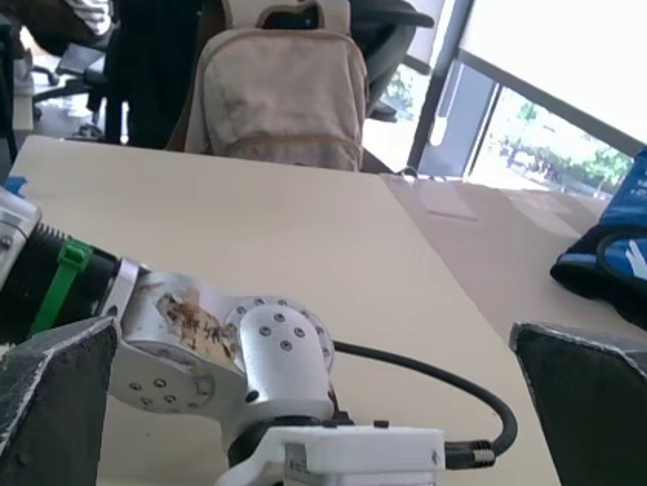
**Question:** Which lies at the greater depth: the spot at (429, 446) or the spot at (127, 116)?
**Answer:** spot at (127, 116)

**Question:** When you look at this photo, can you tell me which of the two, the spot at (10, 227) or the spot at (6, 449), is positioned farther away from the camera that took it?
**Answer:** spot at (10, 227)

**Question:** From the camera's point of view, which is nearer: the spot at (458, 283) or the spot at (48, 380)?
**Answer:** spot at (48, 380)

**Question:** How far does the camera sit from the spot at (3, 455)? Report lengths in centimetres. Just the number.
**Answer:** 5.9

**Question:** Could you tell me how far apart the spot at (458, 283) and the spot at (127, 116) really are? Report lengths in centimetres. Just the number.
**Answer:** 79.3

